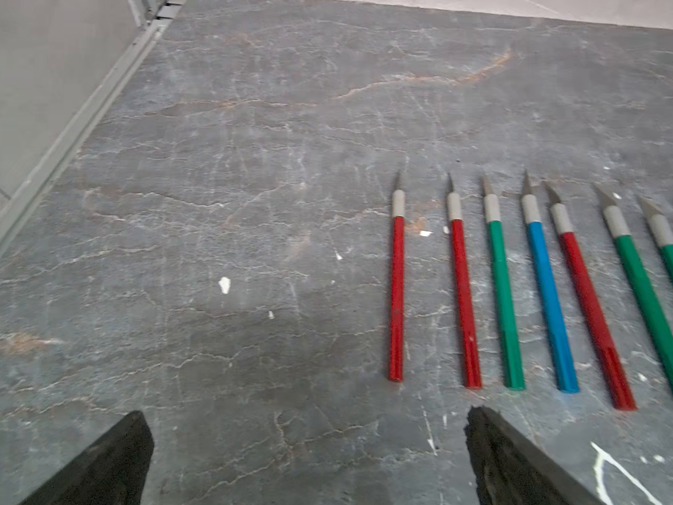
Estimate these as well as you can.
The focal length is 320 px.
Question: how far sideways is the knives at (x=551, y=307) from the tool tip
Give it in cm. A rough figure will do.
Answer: right 13

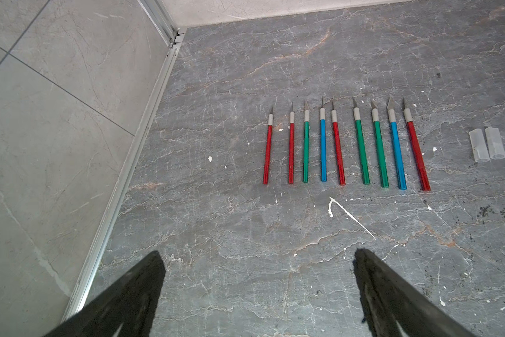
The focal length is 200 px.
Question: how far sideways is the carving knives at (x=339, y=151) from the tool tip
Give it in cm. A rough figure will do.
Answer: right 12

